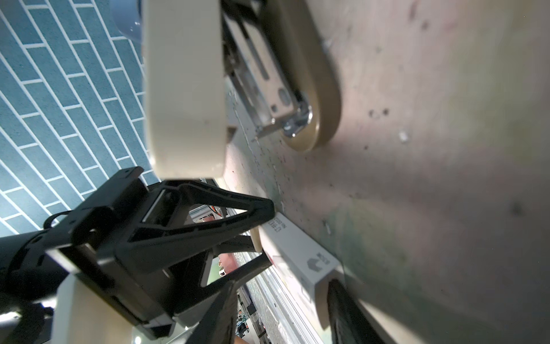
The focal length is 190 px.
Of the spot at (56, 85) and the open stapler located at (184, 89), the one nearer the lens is the open stapler located at (184, 89).
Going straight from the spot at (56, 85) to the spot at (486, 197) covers 766 millimetres.
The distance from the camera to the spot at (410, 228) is 50 millimetres.
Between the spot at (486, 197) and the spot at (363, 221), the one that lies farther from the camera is the spot at (363, 221).
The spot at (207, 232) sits 107 millimetres from the camera.
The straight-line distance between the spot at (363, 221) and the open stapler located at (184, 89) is 61 millimetres.
